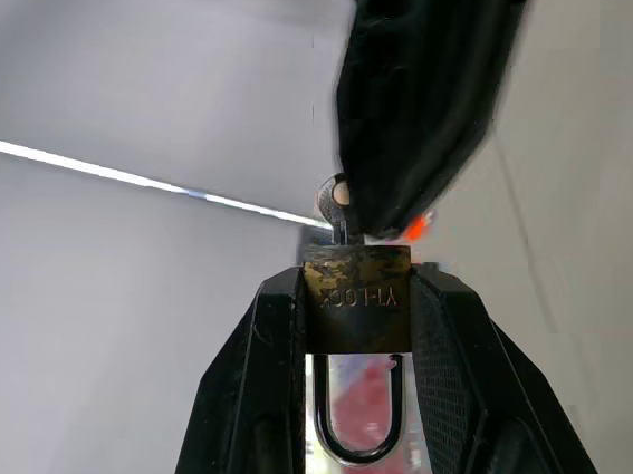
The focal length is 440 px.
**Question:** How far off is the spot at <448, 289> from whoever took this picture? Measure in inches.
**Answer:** approximately 3.1 in

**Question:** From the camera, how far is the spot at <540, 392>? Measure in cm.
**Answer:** approximately 6.2 cm

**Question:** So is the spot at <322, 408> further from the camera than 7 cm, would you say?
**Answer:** yes

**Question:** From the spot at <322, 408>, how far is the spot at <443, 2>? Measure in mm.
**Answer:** approximately 88 mm

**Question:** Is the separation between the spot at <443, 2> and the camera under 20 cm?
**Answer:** yes

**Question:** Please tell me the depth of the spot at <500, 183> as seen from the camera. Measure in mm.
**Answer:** approximately 386 mm

